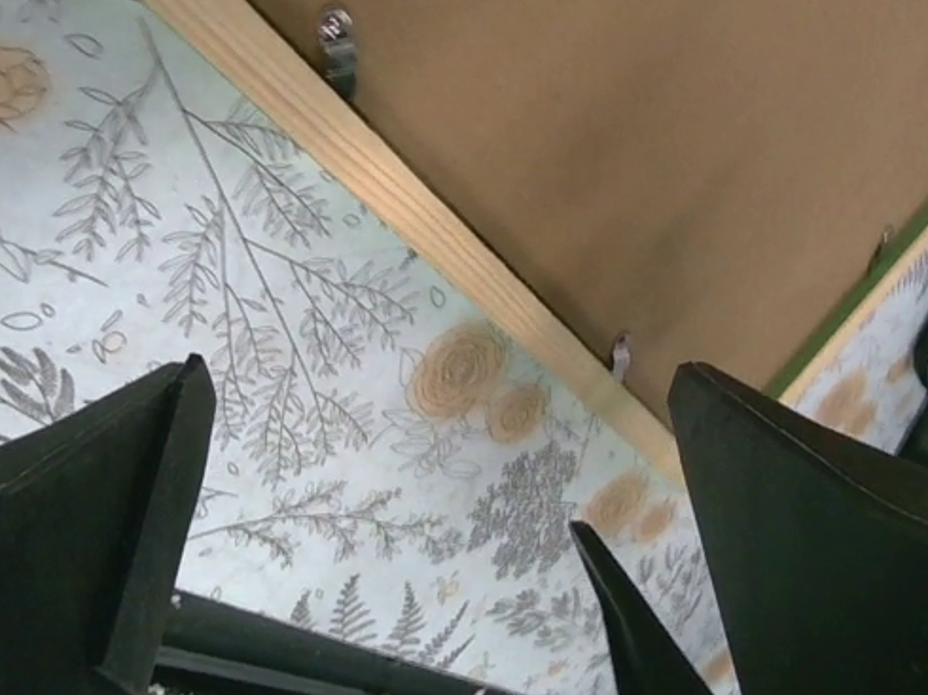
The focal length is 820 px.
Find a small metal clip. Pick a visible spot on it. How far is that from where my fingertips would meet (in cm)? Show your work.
Where the fingertips would meet: at (437, 356), depth ≈ 14.9 cm
Small metal clip: at (336, 27), depth ≈ 19.8 cm
Ahead = object depth - fingertip depth = 19.8 - 14.9 = 4.9 cm
Right of the fingertips ≈ -2.5 cm
Down from the fingertips ≈ -7.4 cm
Straight-line distance = sqrt(ahead^2 + right^2 + down^2) = sqrt(4.9^2 + (-2.5)^2 + (-7.4)^2) = 9.2 cm
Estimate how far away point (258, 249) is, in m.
0.23
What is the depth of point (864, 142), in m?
0.35
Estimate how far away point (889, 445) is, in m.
0.54
